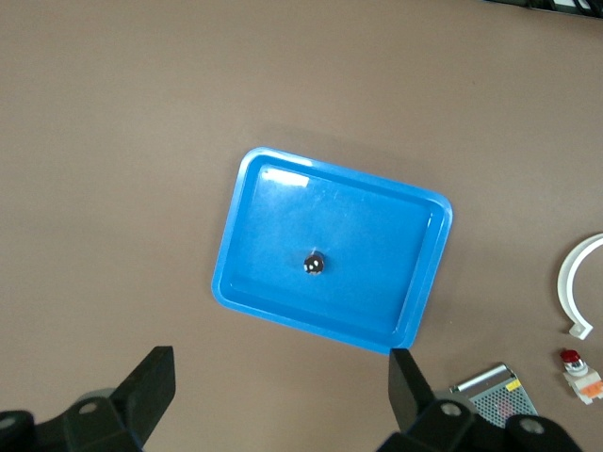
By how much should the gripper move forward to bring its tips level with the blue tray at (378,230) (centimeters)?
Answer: About 42.9 cm.
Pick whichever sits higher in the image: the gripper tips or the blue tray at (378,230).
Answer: The blue tray at (378,230).
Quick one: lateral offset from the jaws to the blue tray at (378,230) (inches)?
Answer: 5.1 in right.
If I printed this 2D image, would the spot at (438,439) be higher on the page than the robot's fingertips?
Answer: No.
